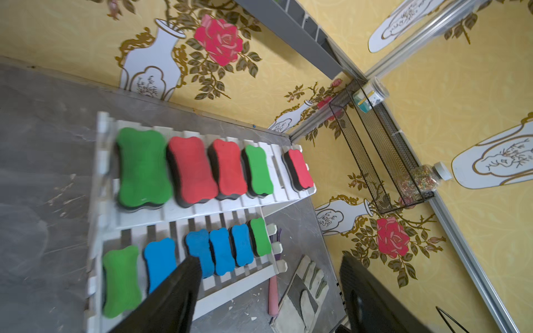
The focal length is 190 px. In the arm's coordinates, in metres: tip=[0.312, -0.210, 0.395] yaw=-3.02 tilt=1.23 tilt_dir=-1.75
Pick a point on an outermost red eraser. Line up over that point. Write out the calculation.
Outermost red eraser: at (197, 189)
Going straight down, the gripper lands at: (127, 297)
Offset right in the picture ≈ -0.017 m, after correcting for the viewing angle (in raw pixels, the point is right of the landing spot)
Offset up in the picture ≈ 0.075 m
Picture right, in the arm's axes = (cos(yaw), sin(yaw)) = (cos(-3.02), sin(-3.02)) = (-0.993, -0.121)
Picture up, in the arm's axes = (-sin(yaw), cos(yaw)) = (0.121, -0.993)
Move = offset right × picture right + offset up × picture up = -0.017 × (-0.993, -0.121) + 0.075 × (0.121, -0.993) = (0.026, -0.072) m
Goal = tip + move = (0.312, -0.210) + (0.026, -0.072) = (0.338, -0.282) m
Length of the move = √(0.026² + (-0.072)²) = 0.077 m
Lined up already (within 0.02 m)? 0.077 ≥ 0.02, so no
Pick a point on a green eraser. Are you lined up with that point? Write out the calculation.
Green eraser: at (119, 260)
Going straight down, the gripper lands at: (127, 297)
Offset right in the picture ≈ -0.046 m
Offset up in the picture ≈ 0.031 m
Picture right, in the arm's axes = (cos(yaw), sin(yaw)) = (cos(-3.02), sin(-3.02)) = (-0.993, -0.121)
Picture up, in the arm's axes = (-sin(yaw), cos(yaw)) = (0.121, -0.993)
Move = offset right × picture right + offset up × picture up = -0.046 × (-0.993, -0.121) + 0.031 × (0.121, -0.993) = (0.049, -0.025) m
Goal = tip + move = (0.312, -0.210) + (0.049, -0.025) = (0.361, -0.235) m
Length of the move = √(0.049² + (-0.025)²) = 0.055 m
Lined up (within 0.02 m)? 0.055 ≥ 0.02, so no
